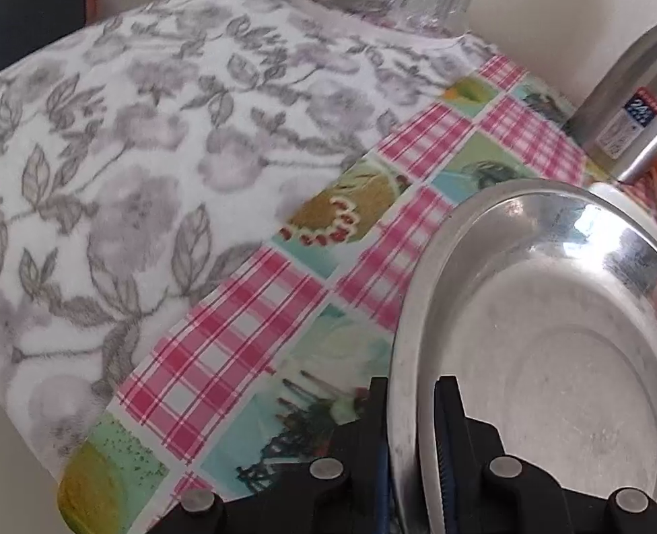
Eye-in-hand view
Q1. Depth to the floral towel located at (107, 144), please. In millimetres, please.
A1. Estimated at 256 millimetres.

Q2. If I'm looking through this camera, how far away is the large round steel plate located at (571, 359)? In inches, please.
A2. I'd say 6.4 inches.

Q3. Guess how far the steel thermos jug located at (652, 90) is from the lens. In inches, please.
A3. About 12.8 inches from the camera.

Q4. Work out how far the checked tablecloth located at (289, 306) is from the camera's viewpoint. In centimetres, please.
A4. The camera is 22.3 centimetres from the checked tablecloth located at (289, 306).

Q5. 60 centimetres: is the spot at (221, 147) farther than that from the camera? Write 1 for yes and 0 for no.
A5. 0

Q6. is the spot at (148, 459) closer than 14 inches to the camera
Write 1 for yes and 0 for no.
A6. 1

